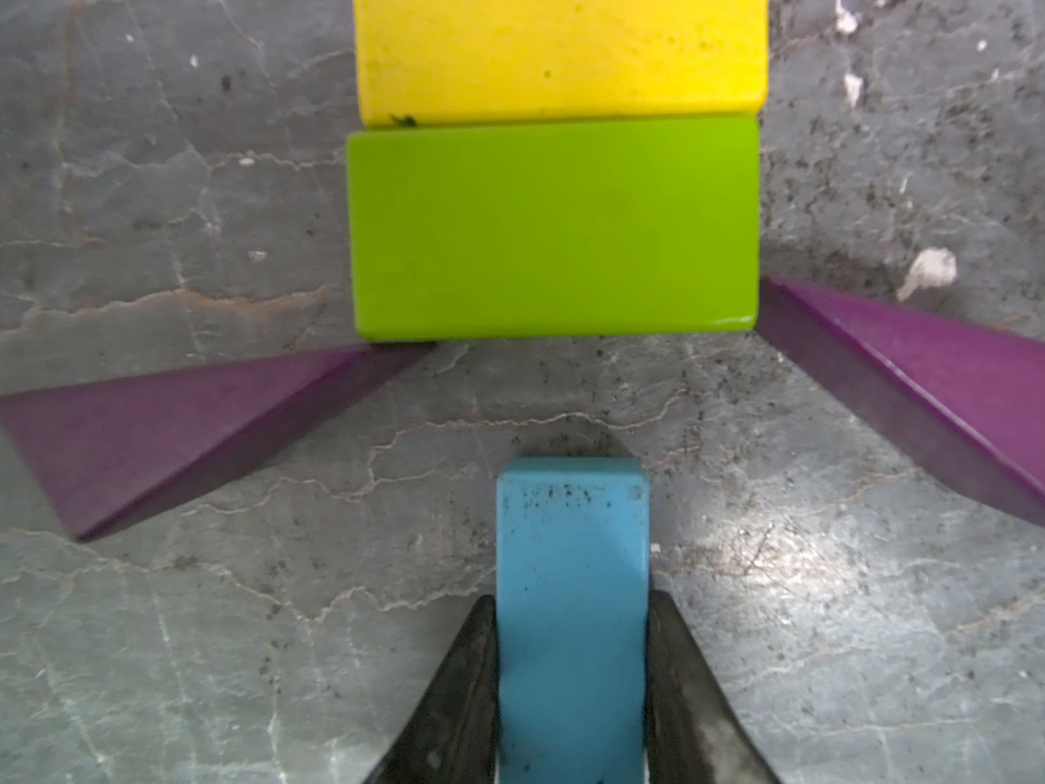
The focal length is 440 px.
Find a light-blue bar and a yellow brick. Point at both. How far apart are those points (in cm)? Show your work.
Light-blue bar: pixel (570, 532), depth ≈ 8.1 cm
Yellow brick: pixel (559, 57), depth ≈ 6.3 cm
Difference in the image plane ≈ 6.9 cm
Depth difference = 8.1 - 6.3 = 1.8 cm
Total distance = sqrt(difference in the image plane^2 + depth difference^2) = sqrt(6.9^2 + 1.8^2) = 7.1 cm
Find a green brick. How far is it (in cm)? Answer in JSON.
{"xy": [555, 226], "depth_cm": 6.4}
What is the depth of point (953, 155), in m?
0.090
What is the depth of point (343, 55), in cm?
9.2
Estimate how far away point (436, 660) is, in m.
0.100
